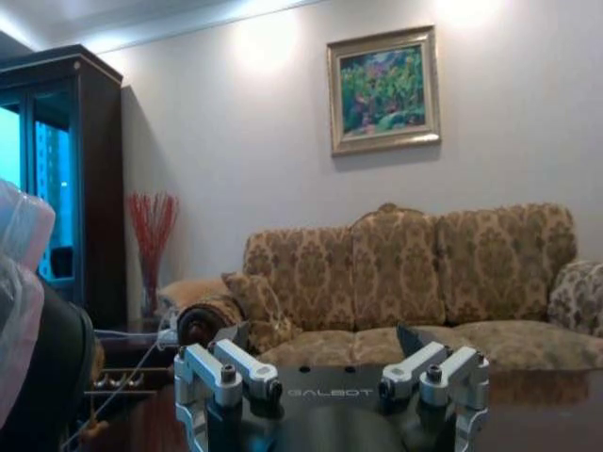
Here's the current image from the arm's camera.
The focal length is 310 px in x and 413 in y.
[request] Tell me the distance from the viewpoint to the spot at column 329, row 309.
[reply] 6.2 ft.
[request] What distance separates the spot at column 368, row 186 from the spot at column 199, row 196?
[reply] 4.4 ft.
[request] Is the camera more than 10 ft away from the spot at column 235, row 91? Return a boolean.
[reply] False
[request] What's the camera depth reading for the spot at column 368, row 186?
[reply] 7.4 ft.
[request] Let me know the depth of the spot at column 77, row 122.
[reply] 7.3 ft.
